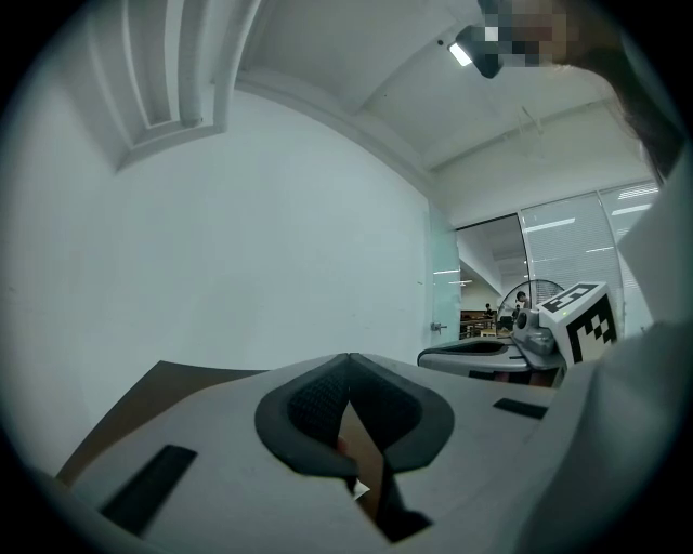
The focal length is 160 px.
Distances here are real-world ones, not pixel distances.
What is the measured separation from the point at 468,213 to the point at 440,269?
128.9 centimetres

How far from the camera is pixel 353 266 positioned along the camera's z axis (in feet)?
3.880

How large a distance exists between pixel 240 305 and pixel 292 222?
0.568 metres

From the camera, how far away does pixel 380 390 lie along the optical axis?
0.071m

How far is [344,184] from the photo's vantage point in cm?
124.1

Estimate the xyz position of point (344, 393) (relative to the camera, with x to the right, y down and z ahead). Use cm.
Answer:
(-0.2, 7.5, 9.2)

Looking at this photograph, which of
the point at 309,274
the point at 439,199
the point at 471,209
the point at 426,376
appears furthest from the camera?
the point at 439,199

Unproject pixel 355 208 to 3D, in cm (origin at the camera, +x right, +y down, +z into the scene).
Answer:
(5.6, -55.9, 127.5)

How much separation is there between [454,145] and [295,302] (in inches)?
139.06

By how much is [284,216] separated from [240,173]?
0.393 meters

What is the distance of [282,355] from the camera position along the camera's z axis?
819 mm

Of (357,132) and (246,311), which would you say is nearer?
(246,311)

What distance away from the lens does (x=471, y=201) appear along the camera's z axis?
2227 millimetres

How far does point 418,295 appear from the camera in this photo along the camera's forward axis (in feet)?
5.382

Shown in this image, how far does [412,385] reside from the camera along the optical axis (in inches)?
2.38

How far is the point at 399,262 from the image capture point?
1.514 m

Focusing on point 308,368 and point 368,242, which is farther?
point 368,242

